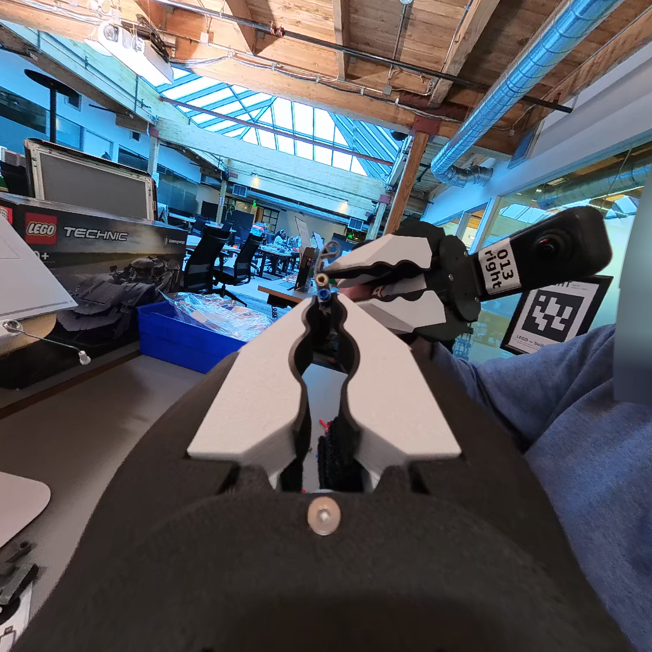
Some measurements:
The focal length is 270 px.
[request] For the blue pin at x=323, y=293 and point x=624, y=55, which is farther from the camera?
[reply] point x=624, y=55
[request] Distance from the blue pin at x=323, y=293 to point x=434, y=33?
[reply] 4.20 metres
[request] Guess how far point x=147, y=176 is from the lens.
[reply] 0.77 metres
